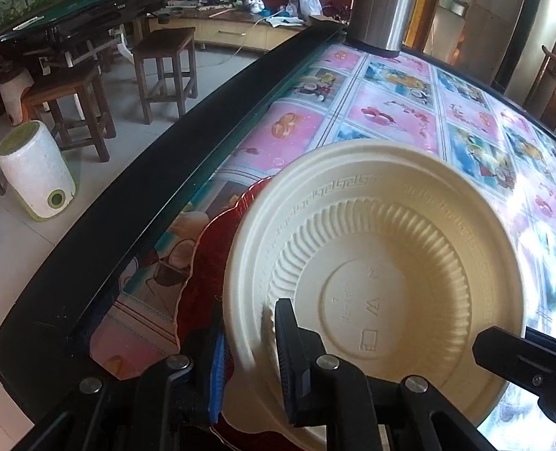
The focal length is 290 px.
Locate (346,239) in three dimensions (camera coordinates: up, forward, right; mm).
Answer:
(-7, 156, 37)

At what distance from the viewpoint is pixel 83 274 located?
0.18 metres

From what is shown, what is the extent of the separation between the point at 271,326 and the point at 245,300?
19 mm

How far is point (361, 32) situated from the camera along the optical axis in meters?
0.50

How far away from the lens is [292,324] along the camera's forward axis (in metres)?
0.10

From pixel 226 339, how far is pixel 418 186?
0.401 feet

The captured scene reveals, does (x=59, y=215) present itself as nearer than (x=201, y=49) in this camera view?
Yes

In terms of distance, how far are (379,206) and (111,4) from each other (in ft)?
5.60

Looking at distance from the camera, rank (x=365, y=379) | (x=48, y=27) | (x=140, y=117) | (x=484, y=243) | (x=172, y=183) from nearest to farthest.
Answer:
(x=365, y=379), (x=484, y=243), (x=172, y=183), (x=48, y=27), (x=140, y=117)

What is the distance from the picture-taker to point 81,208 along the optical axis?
109.2cm

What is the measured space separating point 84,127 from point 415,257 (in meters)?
1.76

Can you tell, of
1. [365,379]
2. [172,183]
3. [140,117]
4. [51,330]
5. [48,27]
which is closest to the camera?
[365,379]

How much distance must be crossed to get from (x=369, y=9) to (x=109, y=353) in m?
0.68

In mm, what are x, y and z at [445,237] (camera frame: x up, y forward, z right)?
(-6, 148, 96)

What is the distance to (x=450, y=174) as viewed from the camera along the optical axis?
13.5cm

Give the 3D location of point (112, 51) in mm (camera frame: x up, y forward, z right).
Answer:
(1459, 1814, -1319)

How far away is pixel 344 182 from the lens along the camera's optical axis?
14.3 centimetres

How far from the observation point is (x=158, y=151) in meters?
0.27

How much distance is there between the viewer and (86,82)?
0.97m

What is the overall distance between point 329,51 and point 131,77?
196.3 cm

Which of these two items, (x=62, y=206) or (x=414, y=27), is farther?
(x=414, y=27)

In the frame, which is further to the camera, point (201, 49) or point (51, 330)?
point (201, 49)

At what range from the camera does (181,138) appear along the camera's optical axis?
0.28 m
